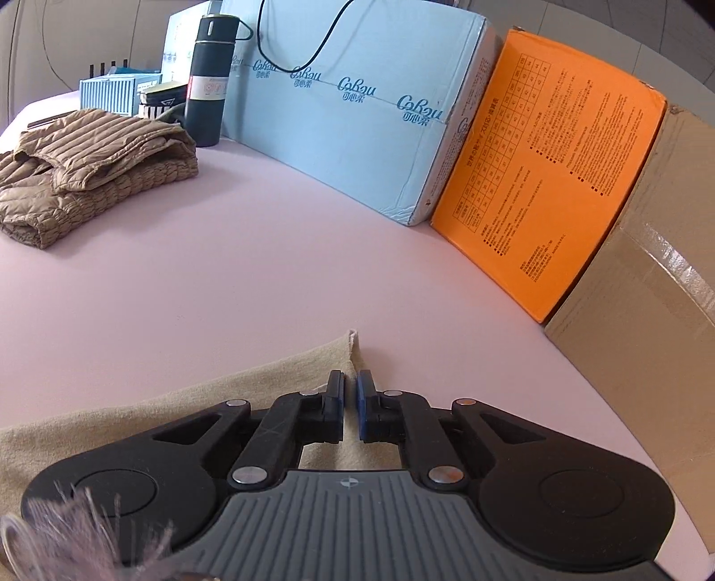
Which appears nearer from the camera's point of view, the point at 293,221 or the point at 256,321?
the point at 256,321

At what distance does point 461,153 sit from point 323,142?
7.37 inches

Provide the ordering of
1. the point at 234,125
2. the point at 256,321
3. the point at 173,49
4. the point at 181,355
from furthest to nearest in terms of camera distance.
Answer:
the point at 173,49, the point at 234,125, the point at 256,321, the point at 181,355

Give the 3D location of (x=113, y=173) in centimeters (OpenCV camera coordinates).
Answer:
(-25.5, -13.6, 28.0)

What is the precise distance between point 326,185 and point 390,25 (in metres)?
0.244

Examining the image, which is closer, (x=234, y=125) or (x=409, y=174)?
(x=409, y=174)

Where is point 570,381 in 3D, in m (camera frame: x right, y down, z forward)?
(0.225, 0.084, 0.272)

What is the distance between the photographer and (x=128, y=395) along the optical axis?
0.154 meters

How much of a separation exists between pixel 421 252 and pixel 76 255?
14.17 inches

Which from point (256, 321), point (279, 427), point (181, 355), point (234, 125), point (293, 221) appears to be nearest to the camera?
point (279, 427)

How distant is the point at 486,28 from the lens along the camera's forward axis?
0.814 feet

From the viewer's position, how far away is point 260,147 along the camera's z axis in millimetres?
499

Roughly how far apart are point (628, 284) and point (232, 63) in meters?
0.612

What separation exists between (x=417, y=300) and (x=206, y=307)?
183mm

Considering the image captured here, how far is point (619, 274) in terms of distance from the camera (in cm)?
23.5

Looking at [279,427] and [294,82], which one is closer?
[279,427]

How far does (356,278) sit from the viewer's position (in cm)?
30.2

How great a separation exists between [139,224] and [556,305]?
445mm

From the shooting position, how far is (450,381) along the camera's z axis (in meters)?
0.235

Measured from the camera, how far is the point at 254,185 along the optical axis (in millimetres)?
402

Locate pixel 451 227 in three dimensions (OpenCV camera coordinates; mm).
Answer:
(136, -91, 413)

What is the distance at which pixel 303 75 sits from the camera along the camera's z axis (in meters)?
0.392

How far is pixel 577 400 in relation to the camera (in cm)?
25.3
